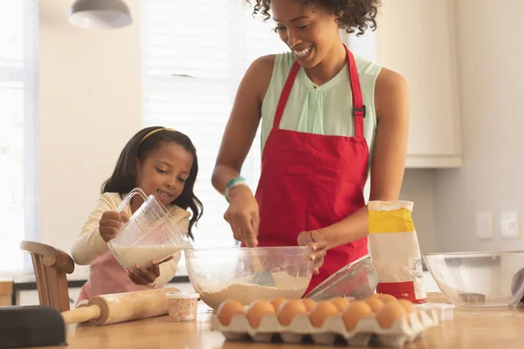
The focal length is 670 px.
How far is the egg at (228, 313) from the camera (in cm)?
79.7
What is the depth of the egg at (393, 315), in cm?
70.8
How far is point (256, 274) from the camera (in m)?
1.062
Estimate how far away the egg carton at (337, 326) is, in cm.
75.6
